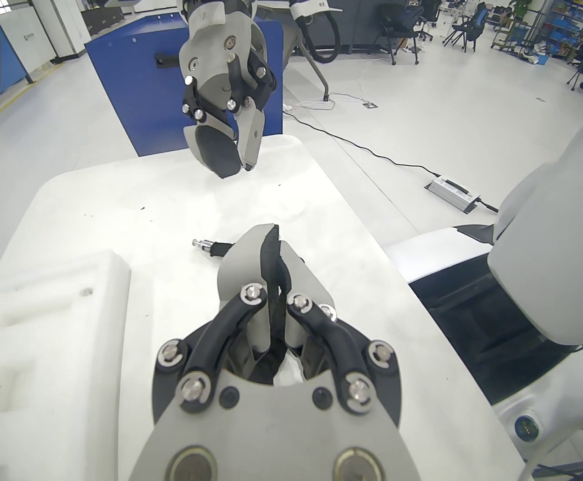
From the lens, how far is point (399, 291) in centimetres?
28.1

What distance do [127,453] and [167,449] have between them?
227 mm

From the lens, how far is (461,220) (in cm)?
119.9

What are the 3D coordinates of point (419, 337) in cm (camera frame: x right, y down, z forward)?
(16.3, 10.7, 24.5)

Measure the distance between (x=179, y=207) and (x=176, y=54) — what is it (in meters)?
0.331

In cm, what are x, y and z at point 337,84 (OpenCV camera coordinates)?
(71.0, -194.2, 257.2)

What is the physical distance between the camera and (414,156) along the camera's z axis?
1.607m

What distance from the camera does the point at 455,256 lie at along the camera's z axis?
2.029 feet

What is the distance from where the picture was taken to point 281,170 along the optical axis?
45.7 centimetres

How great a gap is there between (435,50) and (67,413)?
6.271 m

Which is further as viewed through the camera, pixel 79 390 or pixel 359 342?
pixel 79 390

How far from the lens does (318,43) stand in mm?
3343

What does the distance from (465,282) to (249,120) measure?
73.2 centimetres

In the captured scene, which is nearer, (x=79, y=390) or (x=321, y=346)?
(x=321, y=346)

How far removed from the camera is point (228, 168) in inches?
8.37

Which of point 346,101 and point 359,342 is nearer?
point 359,342

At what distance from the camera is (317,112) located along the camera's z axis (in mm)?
2084

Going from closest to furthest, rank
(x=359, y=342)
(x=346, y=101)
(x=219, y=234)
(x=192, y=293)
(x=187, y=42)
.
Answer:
1. (x=359, y=342)
2. (x=187, y=42)
3. (x=192, y=293)
4. (x=219, y=234)
5. (x=346, y=101)

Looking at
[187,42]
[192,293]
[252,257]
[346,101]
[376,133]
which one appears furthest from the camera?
[346,101]

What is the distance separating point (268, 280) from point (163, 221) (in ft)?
1.076

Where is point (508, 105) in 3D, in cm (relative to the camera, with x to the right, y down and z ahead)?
(272.9, -165.5, 231.8)

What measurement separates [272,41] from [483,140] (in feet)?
7.554

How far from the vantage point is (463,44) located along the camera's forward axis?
157.83 inches
